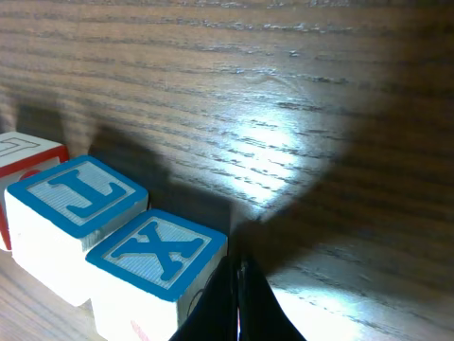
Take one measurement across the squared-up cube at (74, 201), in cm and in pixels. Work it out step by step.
Physical size ≈ 4.1 cm
Endpoints: (30, 272), (99, 162)
Size in pixels = √((99 − 30)² + (272 − 162)²) = 130 px
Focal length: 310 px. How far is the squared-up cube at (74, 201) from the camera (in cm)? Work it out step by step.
Depth = focal length × physical size ÷ size in pixels = 310 × 4.1 ÷ 130 = 9.8 cm
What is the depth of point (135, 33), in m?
0.082
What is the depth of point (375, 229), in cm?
7.3
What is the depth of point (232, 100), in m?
0.077
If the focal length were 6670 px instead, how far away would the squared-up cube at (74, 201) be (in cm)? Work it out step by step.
Depth = focal length × physical size ÷ size in pixels = 6670 × 4.1 ÷ 130 = 210.4 cm
